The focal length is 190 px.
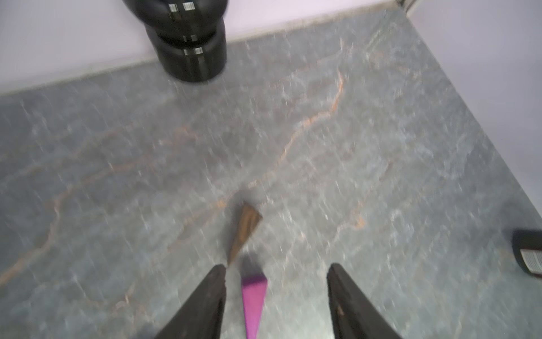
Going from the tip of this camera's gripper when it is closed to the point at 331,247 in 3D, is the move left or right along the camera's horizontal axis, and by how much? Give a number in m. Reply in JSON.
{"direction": "right", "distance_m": 0.073}

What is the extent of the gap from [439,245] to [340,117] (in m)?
0.221

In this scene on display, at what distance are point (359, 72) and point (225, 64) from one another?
0.222 meters

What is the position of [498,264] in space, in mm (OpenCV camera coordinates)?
(330, 134, 278)

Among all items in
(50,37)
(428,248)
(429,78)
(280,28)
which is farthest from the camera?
(429,78)

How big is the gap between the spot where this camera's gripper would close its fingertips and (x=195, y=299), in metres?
0.038

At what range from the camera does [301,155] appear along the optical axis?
26.5cm

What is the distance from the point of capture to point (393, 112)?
1.039 feet

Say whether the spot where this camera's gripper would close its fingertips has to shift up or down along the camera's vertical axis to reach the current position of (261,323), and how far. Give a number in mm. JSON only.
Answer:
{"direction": "down", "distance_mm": 107}

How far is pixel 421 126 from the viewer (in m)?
0.321

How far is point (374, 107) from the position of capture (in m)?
0.312

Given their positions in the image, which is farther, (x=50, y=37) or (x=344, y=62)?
(x=344, y=62)

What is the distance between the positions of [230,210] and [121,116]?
173mm

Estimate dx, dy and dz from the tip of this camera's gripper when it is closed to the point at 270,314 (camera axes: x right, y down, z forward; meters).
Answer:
(-0.003, 0.101, 0.113)

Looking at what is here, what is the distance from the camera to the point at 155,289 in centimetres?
19.6

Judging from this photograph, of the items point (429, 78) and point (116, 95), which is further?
point (429, 78)

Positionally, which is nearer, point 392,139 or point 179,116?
point 179,116

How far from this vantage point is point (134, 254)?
200 millimetres

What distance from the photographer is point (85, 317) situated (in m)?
0.181

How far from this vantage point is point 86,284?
18.7cm

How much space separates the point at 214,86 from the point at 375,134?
0.250 meters

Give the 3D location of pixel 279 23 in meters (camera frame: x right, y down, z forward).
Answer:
(0.009, -0.224, 0.318)

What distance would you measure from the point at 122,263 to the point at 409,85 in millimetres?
483

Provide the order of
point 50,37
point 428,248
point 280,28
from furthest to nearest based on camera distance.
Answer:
point 280,28, point 428,248, point 50,37

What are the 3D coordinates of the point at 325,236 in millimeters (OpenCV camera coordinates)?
(66, 82, 242)

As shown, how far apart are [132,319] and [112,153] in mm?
166

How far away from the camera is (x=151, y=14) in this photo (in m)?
0.179
